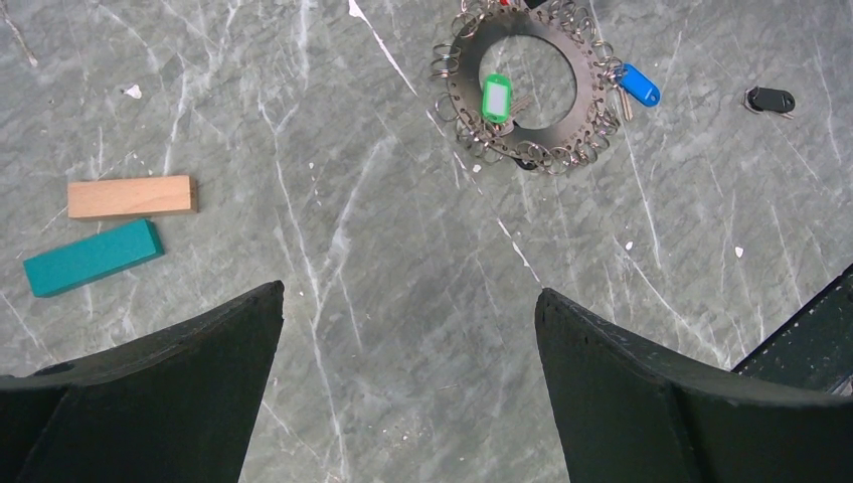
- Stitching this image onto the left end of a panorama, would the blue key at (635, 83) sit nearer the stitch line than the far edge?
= yes
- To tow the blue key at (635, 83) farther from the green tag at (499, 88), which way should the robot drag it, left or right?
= right
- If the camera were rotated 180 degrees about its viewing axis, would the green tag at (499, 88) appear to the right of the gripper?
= no
